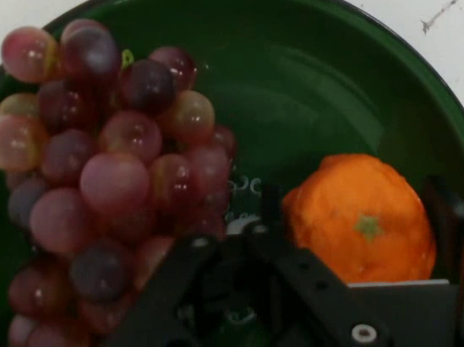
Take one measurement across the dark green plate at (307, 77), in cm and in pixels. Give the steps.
True span ≈ 8.4 cm
Edge pixels: (237, 165), (355, 7)
Span in the image = sqrt((355 - 237)^2 + (165 - 7)^2) = 197 px
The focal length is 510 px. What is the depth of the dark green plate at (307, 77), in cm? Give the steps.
Depth = focal length * true span / span in the image = 510 * 8.4 / 197 = 21.7 cm
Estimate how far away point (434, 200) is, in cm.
17.8
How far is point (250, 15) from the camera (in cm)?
21.8
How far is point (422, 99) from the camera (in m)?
0.208
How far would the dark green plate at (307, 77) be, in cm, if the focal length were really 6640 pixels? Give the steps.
Depth = focal length * true span / span in the image = 6640 * 8.4 / 197 = 283.1 cm
